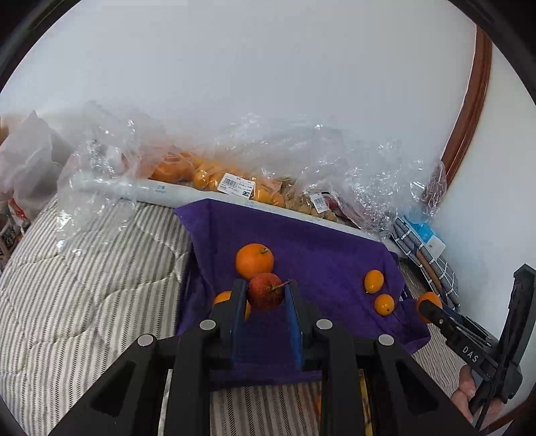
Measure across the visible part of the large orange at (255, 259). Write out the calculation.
Physical size: about 4.2 cm
Opposite edges: (235, 266), (272, 254)
Size in pixels = sqrt((272 - 235)^2 + (266 - 254)^2) = 39 px
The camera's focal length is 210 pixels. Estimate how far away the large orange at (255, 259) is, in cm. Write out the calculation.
Distance from the camera = focal length * physical size / size in pixels = 210 * 4.2 / 39 = 22.6 cm
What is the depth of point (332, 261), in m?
0.301
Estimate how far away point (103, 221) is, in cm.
21.4
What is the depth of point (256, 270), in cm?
21.2
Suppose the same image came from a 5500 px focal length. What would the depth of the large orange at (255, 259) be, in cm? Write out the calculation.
Distance from the camera = focal length * physical size / size in pixels = 5500 * 4.2 / 39 = 592.3 cm
